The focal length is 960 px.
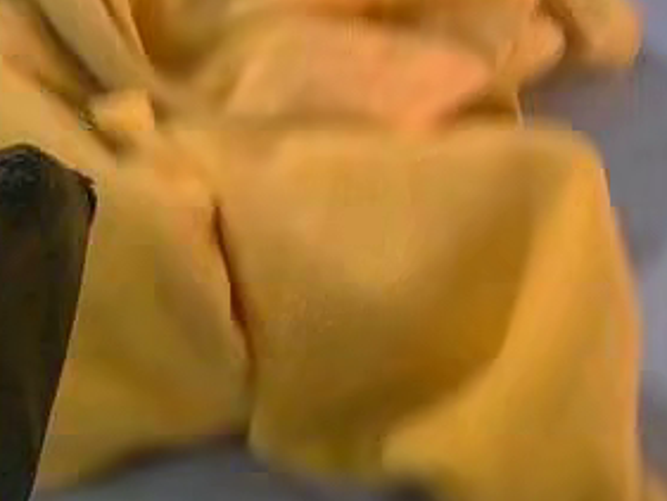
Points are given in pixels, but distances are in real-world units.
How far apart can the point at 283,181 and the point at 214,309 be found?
0.022 metres

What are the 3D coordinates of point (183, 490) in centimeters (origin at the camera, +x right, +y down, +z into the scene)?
(-2.6, 4.1, 16.9)

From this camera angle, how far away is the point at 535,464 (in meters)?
0.142

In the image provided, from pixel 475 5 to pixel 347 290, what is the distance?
9.9 cm

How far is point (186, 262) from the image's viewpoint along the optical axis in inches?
5.29

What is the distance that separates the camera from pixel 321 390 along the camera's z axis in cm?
14.8

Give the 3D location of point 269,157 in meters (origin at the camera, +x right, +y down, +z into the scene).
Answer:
(-0.010, -0.014, 0.149)

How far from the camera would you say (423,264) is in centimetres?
14.5

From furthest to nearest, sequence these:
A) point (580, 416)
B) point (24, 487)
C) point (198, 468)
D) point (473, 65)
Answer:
point (473, 65)
point (198, 468)
point (580, 416)
point (24, 487)

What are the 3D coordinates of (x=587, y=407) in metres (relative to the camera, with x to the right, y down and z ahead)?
(0.036, 0.022, 0.143)

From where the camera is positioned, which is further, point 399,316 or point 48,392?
point 399,316

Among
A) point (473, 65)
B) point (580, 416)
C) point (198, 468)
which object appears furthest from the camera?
point (473, 65)

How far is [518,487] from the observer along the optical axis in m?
0.142

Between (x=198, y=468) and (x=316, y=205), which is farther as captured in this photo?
(x=198, y=468)

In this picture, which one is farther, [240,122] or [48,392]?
[240,122]

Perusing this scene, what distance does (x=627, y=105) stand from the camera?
12.31 inches

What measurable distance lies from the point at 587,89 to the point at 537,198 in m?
0.183

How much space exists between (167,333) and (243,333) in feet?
0.037

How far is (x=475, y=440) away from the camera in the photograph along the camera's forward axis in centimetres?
14.2

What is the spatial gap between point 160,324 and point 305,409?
1.05 inches

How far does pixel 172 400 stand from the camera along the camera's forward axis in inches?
5.74

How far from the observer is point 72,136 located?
5.40 inches

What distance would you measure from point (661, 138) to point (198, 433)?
0.198 meters
